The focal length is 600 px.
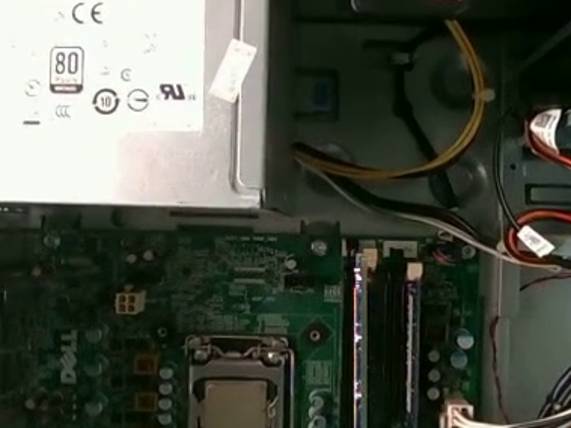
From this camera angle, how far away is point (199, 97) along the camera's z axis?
0.155m

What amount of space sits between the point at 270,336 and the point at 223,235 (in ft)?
0.178

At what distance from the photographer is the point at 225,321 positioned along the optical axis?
11.63 inches

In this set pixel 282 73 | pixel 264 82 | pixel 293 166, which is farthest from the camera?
pixel 293 166

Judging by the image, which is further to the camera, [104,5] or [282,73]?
[282,73]

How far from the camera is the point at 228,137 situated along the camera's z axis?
0.154 meters

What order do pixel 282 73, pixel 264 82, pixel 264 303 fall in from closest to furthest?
pixel 264 82, pixel 282 73, pixel 264 303

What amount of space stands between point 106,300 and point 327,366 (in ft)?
0.373

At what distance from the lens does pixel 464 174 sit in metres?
0.300

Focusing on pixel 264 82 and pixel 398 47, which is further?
pixel 398 47

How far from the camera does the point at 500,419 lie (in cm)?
29.3

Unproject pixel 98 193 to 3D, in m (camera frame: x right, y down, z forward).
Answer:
(-0.048, -0.005, 0.156)

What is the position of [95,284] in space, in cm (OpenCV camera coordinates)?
(-9.3, 3.5, 30.0)

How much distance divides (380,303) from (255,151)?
151 millimetres

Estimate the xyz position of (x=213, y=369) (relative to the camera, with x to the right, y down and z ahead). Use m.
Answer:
(-0.035, 0.075, 0.289)

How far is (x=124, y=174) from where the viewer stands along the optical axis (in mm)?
156

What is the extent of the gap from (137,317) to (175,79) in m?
0.172

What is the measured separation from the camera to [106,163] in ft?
0.512

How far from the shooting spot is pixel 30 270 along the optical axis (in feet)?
0.969

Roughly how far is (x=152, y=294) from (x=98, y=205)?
0.148 metres

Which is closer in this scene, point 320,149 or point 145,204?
point 145,204

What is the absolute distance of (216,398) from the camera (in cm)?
28.8

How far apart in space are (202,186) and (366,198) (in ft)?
0.474
